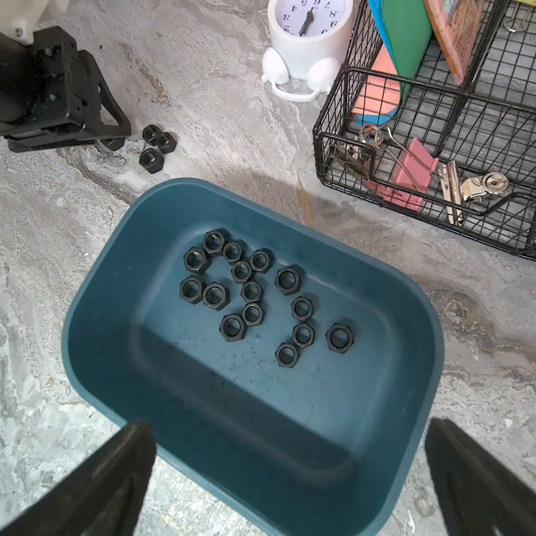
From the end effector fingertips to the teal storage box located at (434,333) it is 126 mm.
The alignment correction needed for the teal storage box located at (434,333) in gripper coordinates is 86 mm right and 31 mm down.
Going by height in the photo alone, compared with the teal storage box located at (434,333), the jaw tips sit lower.
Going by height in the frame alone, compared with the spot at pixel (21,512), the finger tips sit higher.
